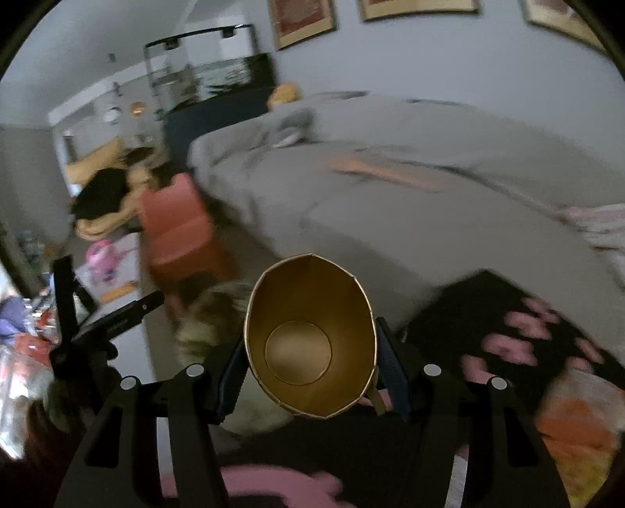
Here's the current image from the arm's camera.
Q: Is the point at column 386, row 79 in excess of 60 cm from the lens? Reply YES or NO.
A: YES
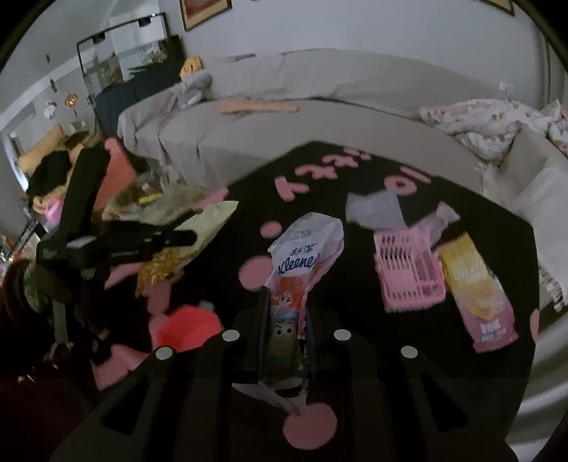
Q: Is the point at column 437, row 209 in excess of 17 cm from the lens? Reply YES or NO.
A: YES
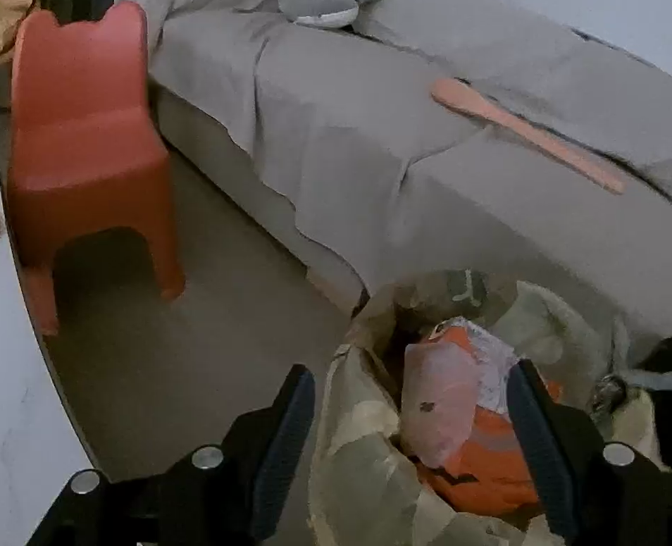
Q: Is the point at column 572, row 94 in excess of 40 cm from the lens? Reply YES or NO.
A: YES
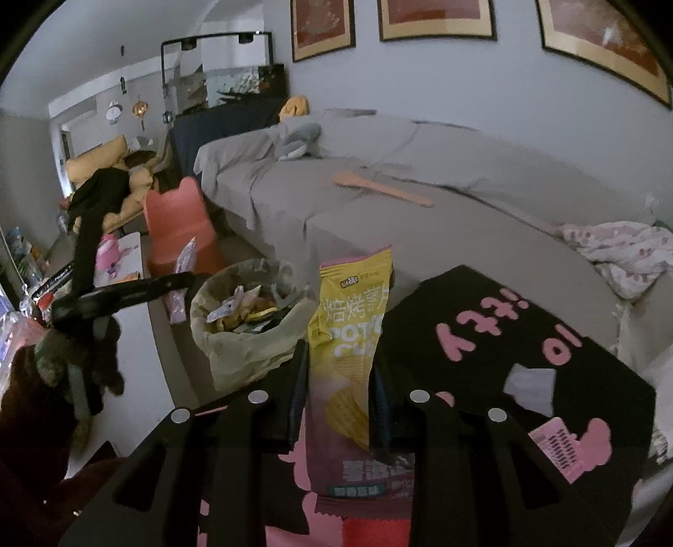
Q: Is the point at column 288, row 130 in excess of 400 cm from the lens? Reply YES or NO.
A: NO
